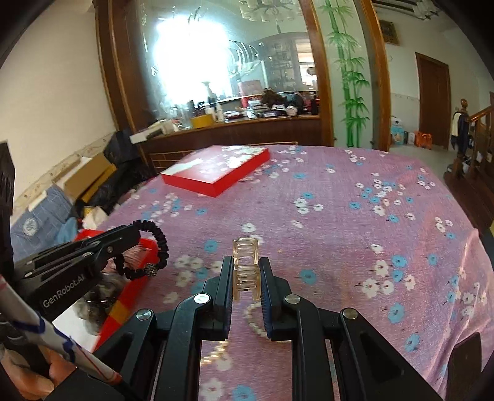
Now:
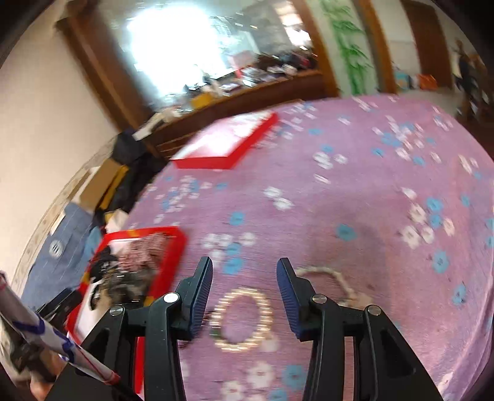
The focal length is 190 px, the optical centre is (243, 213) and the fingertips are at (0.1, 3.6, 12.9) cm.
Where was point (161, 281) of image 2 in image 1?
[129, 289]
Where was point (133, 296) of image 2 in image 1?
[103, 297]
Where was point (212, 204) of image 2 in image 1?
[190, 227]
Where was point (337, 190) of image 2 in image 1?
[308, 236]
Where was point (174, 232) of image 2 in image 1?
[150, 245]
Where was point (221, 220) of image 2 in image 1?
[196, 243]
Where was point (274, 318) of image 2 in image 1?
[230, 341]
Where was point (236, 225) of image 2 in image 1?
[208, 251]
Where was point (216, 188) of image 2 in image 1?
[196, 212]
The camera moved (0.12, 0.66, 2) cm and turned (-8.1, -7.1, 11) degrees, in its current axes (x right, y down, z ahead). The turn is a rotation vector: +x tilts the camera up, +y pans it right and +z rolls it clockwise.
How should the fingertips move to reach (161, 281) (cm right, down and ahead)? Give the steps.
In image 1: (129, 289)
Lens distortion: too large to triangulate
Depth ≈ 22.5 cm
Right of the camera ≈ -11.0 cm
Down from the camera ≈ 9.2 cm
Offset = (right, down, depth) - fingertips = (-11.0, 9.2, 22.5) - (0.1, 3.6, 12.9) = (-11.1, 5.6, 9.6) cm
Between the fingers? no
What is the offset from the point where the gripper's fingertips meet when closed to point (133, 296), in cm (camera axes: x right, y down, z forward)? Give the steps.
In image 1: (103, 297)
Lens distortion: too large to triangulate
Depth ≈ 19.4 cm
Right of the camera ≈ -13.9 cm
Down from the camera ≈ 10.6 cm
Offset = (right, down, depth) - fingertips = (-13.9, 10.6, 19.4) - (0.1, 3.6, 12.9) = (-14.0, 7.0, 6.5) cm
Between the fingers? no
